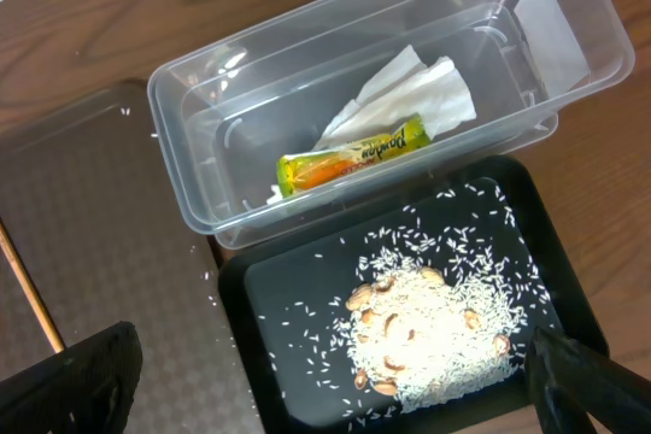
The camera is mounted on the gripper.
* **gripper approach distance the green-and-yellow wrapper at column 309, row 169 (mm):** 244
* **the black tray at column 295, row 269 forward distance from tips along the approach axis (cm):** 23
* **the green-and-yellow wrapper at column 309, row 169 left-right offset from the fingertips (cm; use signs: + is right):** -2
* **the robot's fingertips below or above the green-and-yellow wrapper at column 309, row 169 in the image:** below
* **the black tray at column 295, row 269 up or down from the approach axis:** down
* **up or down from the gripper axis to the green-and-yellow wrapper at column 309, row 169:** down
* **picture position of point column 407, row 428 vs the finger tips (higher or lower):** lower
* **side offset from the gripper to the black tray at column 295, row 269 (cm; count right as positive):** -3
